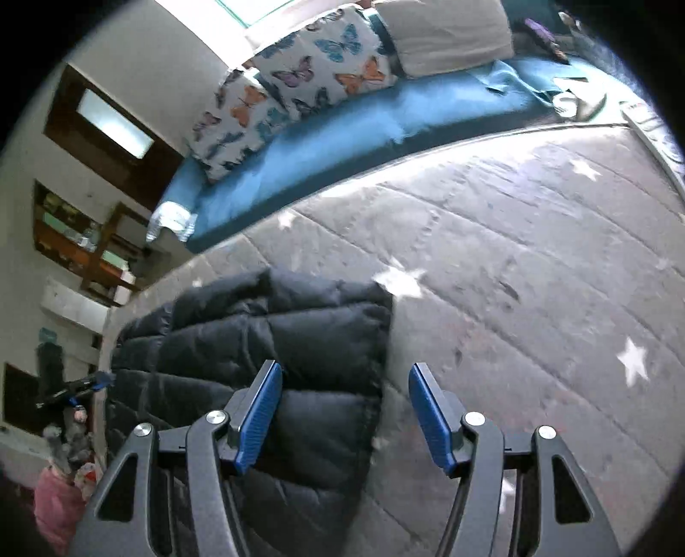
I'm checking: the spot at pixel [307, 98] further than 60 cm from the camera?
yes
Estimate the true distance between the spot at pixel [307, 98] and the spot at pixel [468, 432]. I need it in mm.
1530 mm
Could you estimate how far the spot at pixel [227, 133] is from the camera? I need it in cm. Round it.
126 cm
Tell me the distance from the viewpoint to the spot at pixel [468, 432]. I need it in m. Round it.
0.07 m
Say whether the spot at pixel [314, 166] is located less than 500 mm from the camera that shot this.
no
